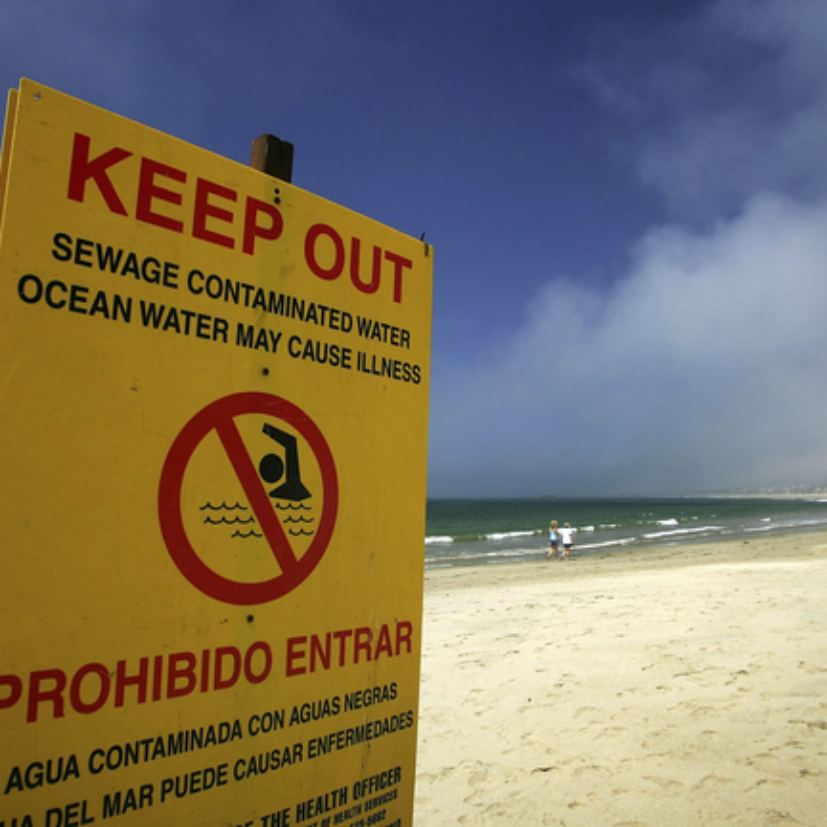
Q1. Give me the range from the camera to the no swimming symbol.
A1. 0.765 m

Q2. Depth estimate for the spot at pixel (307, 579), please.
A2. 0.770 m

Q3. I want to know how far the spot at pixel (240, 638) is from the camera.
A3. 0.761 m

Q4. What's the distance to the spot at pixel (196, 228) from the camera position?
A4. 0.762 m

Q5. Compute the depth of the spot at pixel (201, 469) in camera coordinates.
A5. 0.758 m

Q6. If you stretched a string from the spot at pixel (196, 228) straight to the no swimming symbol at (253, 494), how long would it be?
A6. 0.282 m

